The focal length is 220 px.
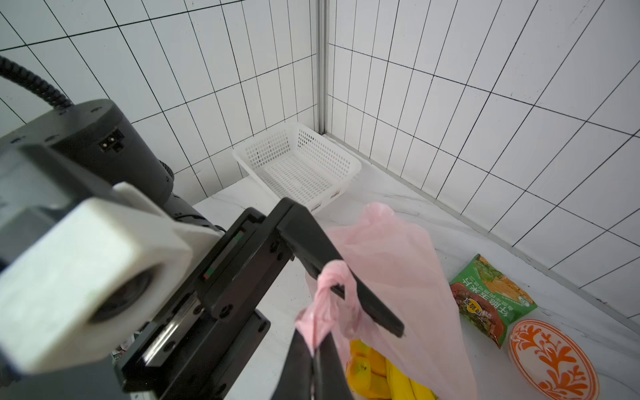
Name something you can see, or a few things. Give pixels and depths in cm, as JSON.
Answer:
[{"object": "basket", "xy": [298, 166], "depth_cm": 79.3}]

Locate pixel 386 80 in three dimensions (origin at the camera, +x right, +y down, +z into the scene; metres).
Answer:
(0.224, -0.328, 0.659)

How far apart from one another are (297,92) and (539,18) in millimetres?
622

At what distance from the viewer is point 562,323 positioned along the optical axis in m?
0.45

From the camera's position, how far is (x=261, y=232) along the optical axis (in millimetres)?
132

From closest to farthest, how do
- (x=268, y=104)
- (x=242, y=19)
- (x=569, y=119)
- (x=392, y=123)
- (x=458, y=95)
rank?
(x=569, y=119) → (x=458, y=95) → (x=242, y=19) → (x=392, y=123) → (x=268, y=104)

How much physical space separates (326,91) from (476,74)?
507mm

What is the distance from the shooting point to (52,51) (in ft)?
1.32

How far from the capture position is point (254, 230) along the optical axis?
13.4 centimetres

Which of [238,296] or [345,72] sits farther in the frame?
[345,72]

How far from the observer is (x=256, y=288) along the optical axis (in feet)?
0.45

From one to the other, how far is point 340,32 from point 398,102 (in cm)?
28.5

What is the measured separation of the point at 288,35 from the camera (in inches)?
26.98

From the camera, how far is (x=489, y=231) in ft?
2.01

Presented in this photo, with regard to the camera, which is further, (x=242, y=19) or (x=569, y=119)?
(x=242, y=19)

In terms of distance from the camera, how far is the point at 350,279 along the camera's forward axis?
0.10 metres

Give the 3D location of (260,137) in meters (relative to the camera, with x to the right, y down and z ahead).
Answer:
(-0.168, -0.193, 0.743)

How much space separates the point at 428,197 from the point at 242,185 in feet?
1.99
